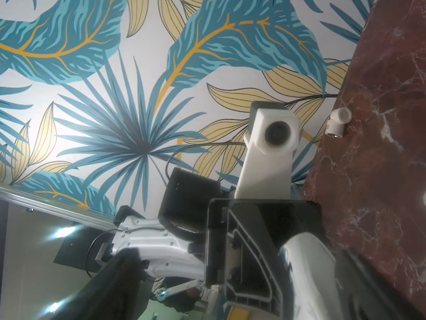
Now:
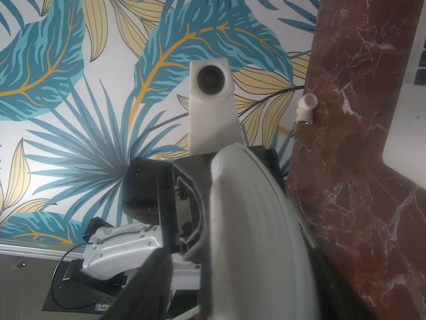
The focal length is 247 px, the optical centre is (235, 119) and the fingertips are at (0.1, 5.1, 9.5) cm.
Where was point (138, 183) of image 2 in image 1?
[177, 198]
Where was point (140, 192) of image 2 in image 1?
[177, 206]
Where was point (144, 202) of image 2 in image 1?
[179, 216]
